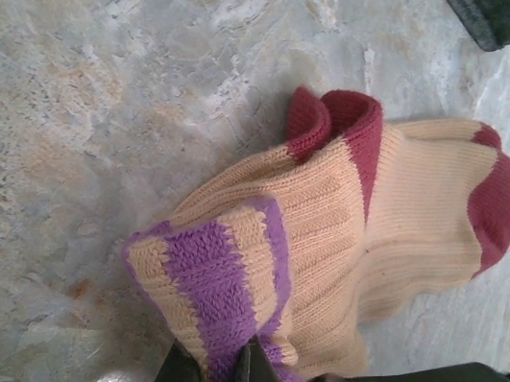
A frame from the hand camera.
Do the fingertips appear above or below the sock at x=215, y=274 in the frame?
below
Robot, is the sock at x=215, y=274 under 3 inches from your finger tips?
yes
